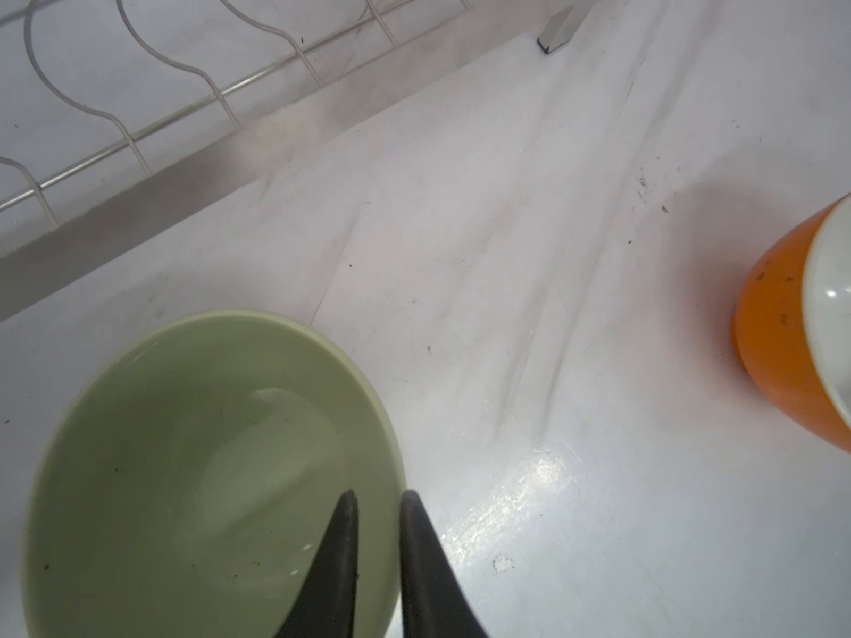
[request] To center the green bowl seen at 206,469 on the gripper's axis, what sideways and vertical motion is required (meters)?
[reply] Move the gripper 0.069 m to the left and 0.031 m down.
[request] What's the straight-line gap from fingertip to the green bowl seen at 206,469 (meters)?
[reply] Approximately 0.087 m.
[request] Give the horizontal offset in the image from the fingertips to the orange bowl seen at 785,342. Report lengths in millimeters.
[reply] Maybe 174 mm to the right.
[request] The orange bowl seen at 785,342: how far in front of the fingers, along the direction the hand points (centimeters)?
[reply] 6.7 cm in the pointing direction.
